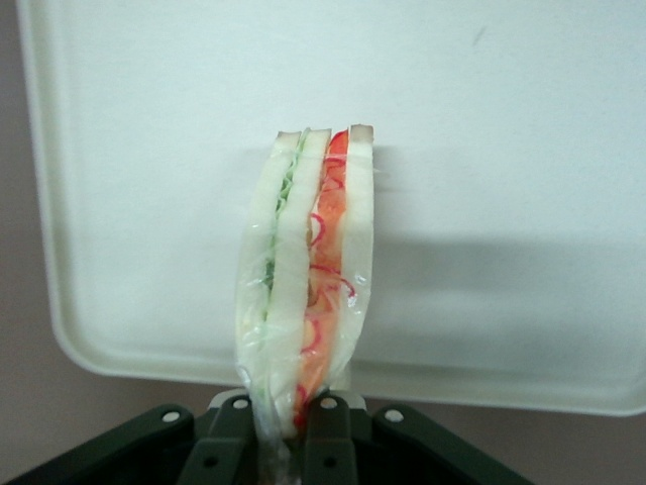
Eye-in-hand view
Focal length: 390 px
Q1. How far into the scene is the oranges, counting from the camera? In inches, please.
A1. I don't see any oranges in this image.

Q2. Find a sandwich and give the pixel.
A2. (308,273)

